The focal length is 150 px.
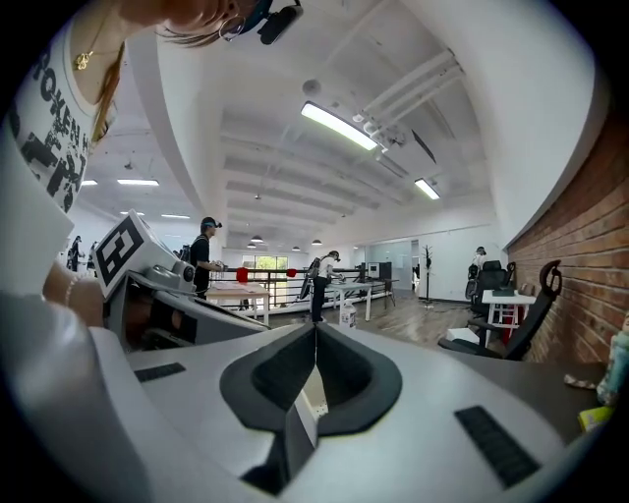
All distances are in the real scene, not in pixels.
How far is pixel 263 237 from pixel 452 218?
660.2cm

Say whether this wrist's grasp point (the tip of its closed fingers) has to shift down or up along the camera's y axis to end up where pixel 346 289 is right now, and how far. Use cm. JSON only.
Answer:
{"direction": "down", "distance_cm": 62.2}

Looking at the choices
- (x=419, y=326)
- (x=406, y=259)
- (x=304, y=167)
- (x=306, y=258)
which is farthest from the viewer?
(x=306, y=258)

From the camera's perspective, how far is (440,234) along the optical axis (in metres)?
3.719

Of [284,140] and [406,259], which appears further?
[406,259]

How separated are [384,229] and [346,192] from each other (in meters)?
2.039

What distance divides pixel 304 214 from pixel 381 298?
14.317 ft

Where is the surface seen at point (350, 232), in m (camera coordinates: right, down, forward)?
(1.516, -0.818, 6.571)

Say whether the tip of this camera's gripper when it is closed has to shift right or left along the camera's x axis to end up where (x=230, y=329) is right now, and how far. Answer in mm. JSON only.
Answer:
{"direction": "left", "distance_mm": 58}

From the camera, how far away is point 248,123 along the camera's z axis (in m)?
1.924

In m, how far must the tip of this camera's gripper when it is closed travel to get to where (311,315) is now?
3.372

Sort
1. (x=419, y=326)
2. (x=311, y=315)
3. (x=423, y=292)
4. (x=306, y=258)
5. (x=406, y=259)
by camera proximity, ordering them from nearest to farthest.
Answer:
(x=419, y=326) < (x=311, y=315) < (x=423, y=292) < (x=406, y=259) < (x=306, y=258)

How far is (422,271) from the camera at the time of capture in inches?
162.55

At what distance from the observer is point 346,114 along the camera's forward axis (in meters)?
1.637

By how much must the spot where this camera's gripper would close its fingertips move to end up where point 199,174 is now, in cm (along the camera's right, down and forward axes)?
(-180.0, -122.1, 166.2)

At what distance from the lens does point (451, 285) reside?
10.882 feet

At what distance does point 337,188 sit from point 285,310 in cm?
397.5

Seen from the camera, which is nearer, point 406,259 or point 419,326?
point 419,326

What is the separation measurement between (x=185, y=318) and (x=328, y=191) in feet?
16.081

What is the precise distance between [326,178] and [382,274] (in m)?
3.203

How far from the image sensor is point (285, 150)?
8.915 feet

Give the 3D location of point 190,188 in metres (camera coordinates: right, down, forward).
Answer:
(-1.825, -0.899, 1.655)

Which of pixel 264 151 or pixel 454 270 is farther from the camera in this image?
pixel 454 270

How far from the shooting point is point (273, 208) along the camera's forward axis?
5.569m

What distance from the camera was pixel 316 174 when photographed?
3843mm

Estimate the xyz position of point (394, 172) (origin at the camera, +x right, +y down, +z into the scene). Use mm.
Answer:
(1429, -1437, 2360)

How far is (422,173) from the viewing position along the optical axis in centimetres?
226.5
